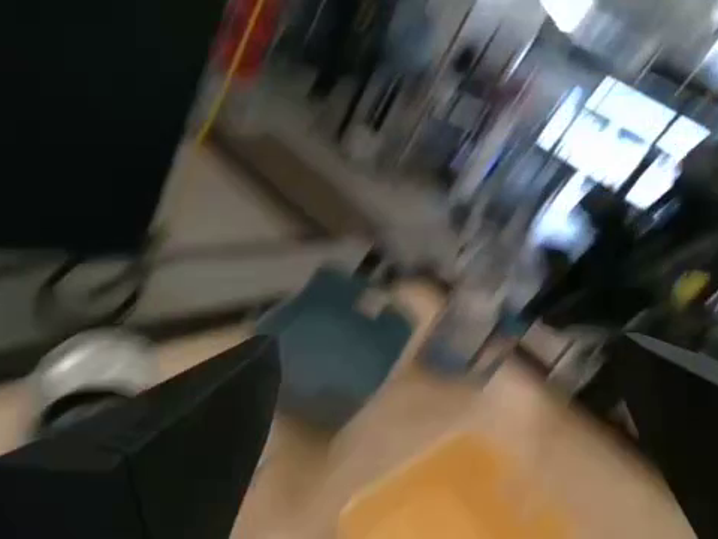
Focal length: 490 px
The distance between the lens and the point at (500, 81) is 12 ft.
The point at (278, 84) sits 14 ft from the camera.
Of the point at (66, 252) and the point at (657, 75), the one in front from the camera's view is the point at (66, 252).
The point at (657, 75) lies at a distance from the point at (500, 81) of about 4 ft.
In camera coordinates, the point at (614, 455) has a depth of 2 ft.
